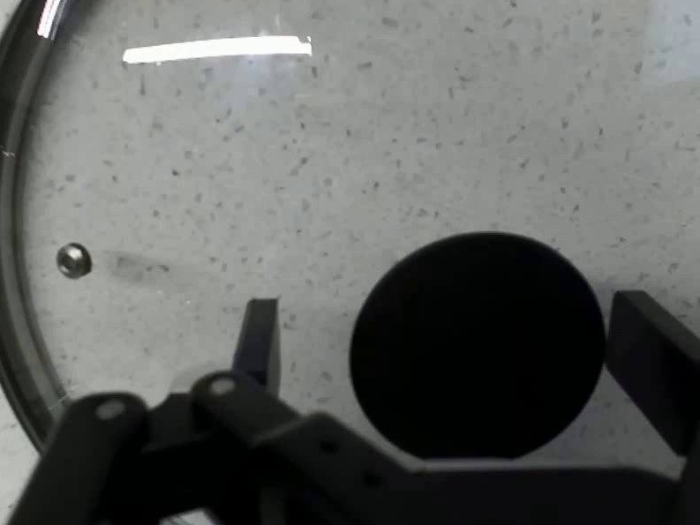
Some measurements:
Query: How far does the spot at (463, 124) sit from the spot at (696, 71)?
[1] 7.1 cm
[2] 3.5 cm
Result: 1
Query: Quick one: the spot at (696, 81) nearer the lens than the spot at (266, 514)?
[1] Yes
[2] No
Result: 2
Query: What's the as-the-crow-flies distance from the spot at (696, 81) to the spot at (297, 189)?
[1] 3.2 cm
[2] 7.9 cm
[3] 5.1 cm
[4] 12.4 cm
Result: 4
Query: Let me check the distance from the spot at (199, 165) to the spot at (266, 514).
[1] 12.4 cm
[2] 23.2 cm
Result: 1
